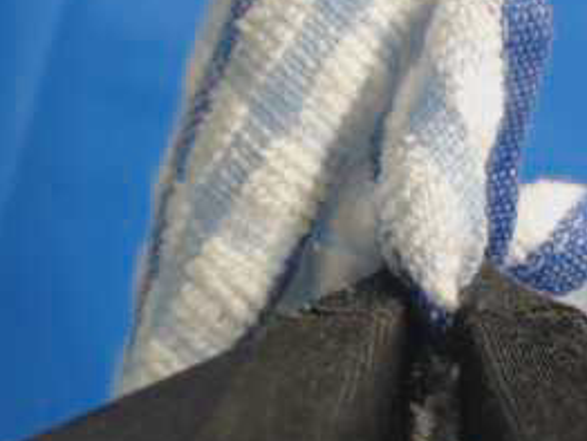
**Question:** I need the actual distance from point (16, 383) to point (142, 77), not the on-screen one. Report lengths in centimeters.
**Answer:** ~11.8 cm

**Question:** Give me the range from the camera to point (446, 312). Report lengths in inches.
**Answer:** ~5.3 in

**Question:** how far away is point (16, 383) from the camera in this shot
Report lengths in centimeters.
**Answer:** ~46.9 cm

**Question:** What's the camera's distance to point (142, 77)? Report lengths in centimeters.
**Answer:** ~51.2 cm

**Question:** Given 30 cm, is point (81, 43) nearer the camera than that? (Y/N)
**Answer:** N

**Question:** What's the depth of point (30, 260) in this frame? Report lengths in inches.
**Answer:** ~19.1 in

